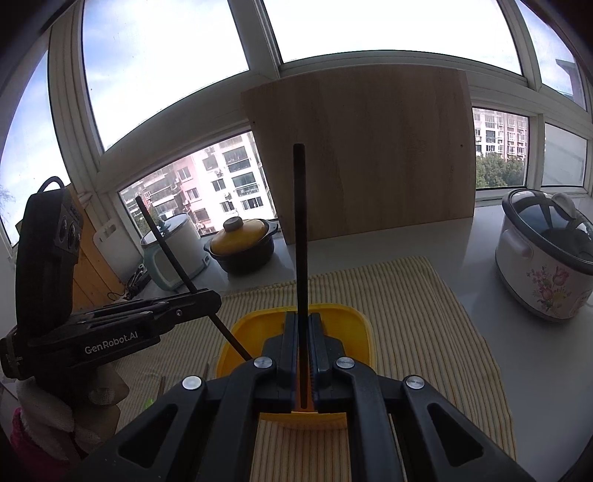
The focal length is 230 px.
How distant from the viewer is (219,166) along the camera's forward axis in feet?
1.985

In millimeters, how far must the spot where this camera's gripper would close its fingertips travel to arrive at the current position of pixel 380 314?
274

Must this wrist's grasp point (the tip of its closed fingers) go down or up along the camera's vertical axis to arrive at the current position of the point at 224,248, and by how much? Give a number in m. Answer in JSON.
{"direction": "up", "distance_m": 0.056}

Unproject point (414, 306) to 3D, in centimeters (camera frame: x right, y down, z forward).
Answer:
(19.9, 8.4, 35.0)

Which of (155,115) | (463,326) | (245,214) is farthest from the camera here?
(245,214)

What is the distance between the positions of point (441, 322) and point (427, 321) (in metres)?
0.026

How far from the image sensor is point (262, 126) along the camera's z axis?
45.0cm

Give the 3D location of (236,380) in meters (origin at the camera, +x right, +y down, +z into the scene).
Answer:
(-0.021, 0.042, 0.069)

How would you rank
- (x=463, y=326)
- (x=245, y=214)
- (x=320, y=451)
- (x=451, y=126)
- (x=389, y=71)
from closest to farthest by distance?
(x=320, y=451)
(x=463, y=326)
(x=389, y=71)
(x=451, y=126)
(x=245, y=214)

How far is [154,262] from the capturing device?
0.494 metres

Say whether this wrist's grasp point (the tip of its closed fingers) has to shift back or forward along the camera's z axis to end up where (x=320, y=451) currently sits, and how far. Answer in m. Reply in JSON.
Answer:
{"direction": "forward", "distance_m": 0.077}

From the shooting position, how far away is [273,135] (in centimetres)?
46.0

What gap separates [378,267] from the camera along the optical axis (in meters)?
0.445

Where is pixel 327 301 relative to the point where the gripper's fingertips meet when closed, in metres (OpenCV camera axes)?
(0.052, 0.046, 0.288)

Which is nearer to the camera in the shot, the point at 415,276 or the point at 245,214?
the point at 415,276

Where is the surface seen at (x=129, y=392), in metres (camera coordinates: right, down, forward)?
(-0.348, 0.279, 0.309)

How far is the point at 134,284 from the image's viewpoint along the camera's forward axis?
589 mm

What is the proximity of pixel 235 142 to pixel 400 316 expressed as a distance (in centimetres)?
58.3

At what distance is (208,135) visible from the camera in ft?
1.619

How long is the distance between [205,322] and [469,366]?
1.612 feet

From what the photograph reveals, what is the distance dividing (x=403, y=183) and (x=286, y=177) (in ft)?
0.934

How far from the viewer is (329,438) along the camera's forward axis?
219 millimetres

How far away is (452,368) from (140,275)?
906 millimetres

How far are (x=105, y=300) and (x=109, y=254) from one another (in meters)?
0.167

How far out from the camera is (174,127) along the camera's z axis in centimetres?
47.1

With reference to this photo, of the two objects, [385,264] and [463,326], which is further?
[385,264]

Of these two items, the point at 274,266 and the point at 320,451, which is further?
the point at 274,266
